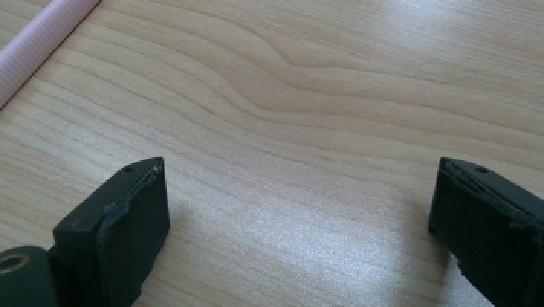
Question: For this image, is the camera closer to the spot at column 480, row 303 or not, when compared with the point @ column 31, row 46?
Answer: Yes

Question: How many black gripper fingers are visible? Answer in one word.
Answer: Two

Question: need distance the spot at column 223, row 69 to the point @ column 31, row 46
Answer in m.
Answer: 0.076 m

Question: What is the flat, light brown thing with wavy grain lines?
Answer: It is a surface with a wood-grain finish, probably a tabletop.

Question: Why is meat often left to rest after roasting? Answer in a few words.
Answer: To keep it juicy.

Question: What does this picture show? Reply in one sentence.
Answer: A robot gripper's two black fingers are held over a light wood-grain surface, with part of a pink rod-like object in the upper left corner.

Question: distance camera the spot at column 223, row 69
Answer in m.
Answer: 0.134 m

